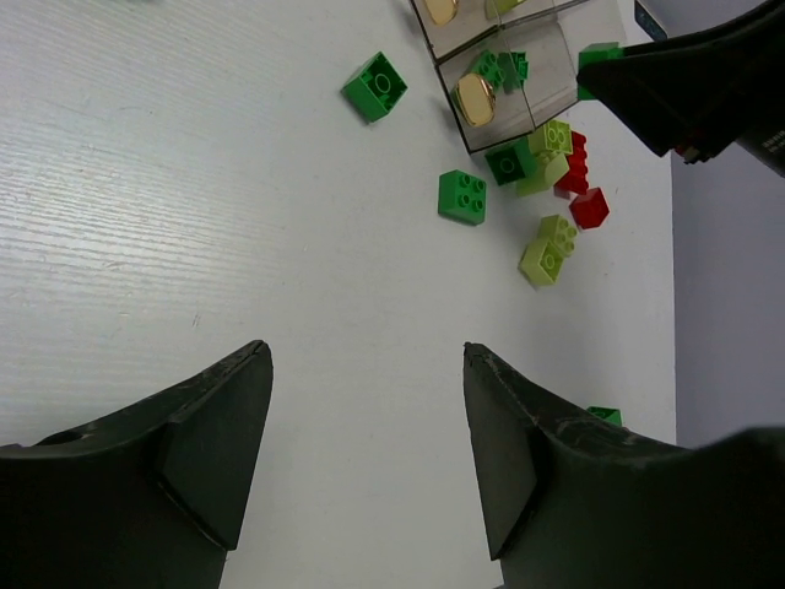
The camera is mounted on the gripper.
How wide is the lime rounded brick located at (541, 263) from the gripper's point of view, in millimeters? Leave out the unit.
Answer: 42
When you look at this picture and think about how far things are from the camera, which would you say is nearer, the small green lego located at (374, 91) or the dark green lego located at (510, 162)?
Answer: small green lego
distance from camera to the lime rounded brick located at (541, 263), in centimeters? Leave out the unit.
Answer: 44.6
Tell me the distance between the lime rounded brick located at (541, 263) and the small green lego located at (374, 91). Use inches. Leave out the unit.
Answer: 8.7
